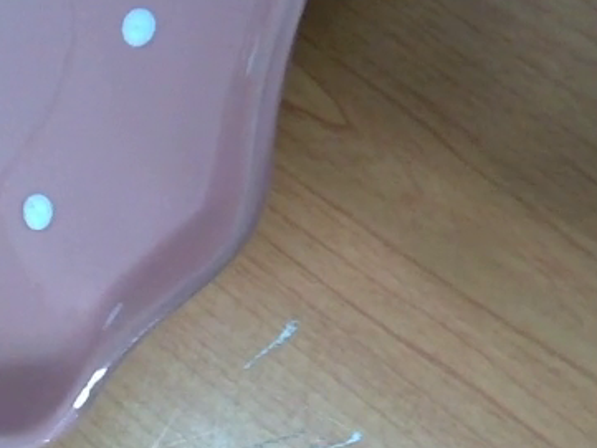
For point [412, 139] and point [63, 100], how much farther from the camera is the first, in cm?
Answer:
3.2
In this photo, does point [162, 387] lie less than 40 cm from the point the shot was taken from?
Answer:
yep
Could you check if point [521, 275] is closer to the camera than 30 cm?
Answer:
yep
Could you estimate how far point [361, 379] is from the camera, in cm?
Answer:
16.3
So how far away from us is point [447, 17] in this picture, in cm?
Answer:
15.6
distance from point [521, 275] to point [63, 100], in cm?
Answer:
10.8
